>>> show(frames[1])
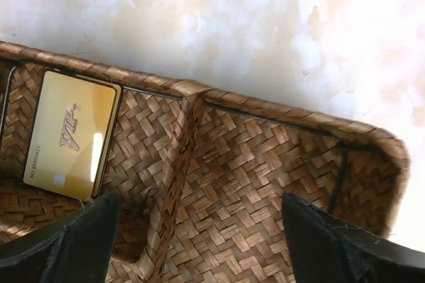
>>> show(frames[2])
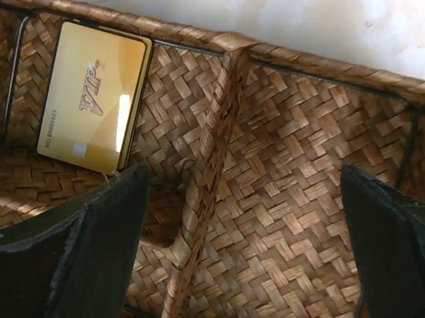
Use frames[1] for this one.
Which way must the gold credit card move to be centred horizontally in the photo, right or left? Right
